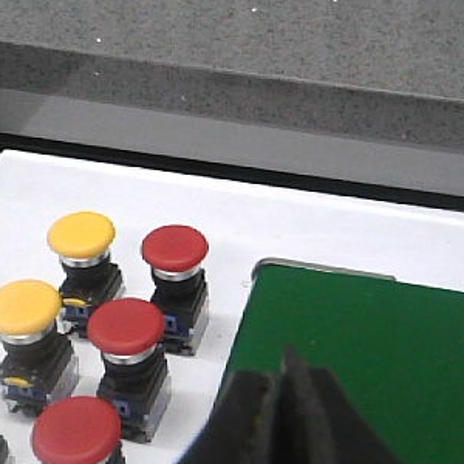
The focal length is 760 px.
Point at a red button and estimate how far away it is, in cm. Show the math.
Pixel: (79, 432)
Edges: (31, 433), (119, 433)
Span in the image = 119 - 31 = 88 px
Physical span ≈ 3.8 cm
Depth = focal length × physical span / span in the image = 760 × 3.8 / 88 = 32.8 cm
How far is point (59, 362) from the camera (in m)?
0.417
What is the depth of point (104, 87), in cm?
58.1
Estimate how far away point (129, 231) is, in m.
0.556
